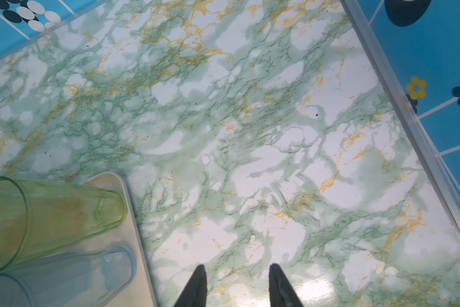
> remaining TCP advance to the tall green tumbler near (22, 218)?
approx. 71 millimetres
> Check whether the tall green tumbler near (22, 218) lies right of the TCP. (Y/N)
N
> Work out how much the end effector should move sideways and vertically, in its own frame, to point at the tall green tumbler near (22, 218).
left 189 millimetres and down 29 millimetres
